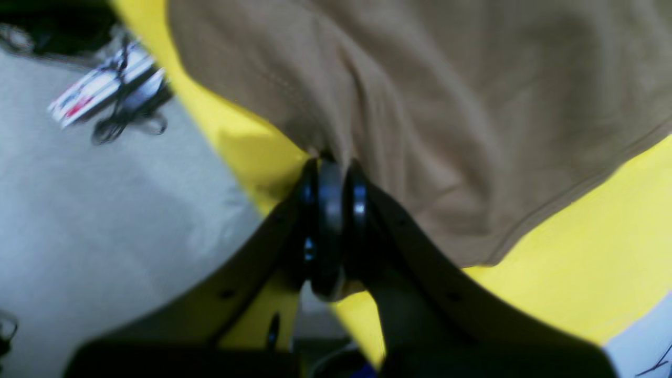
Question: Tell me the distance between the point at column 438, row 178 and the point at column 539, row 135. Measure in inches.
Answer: approximately 2.5 inches

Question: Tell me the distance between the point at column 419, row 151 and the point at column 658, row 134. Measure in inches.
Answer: approximately 5.6 inches

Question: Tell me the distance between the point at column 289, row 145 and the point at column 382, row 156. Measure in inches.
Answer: approximately 1.7 inches

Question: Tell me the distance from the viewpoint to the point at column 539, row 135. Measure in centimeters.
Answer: approximately 15.9 centimeters

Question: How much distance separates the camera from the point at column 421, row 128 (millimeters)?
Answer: approximately 145 millimeters

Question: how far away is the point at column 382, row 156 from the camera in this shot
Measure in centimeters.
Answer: approximately 13.8 centimeters

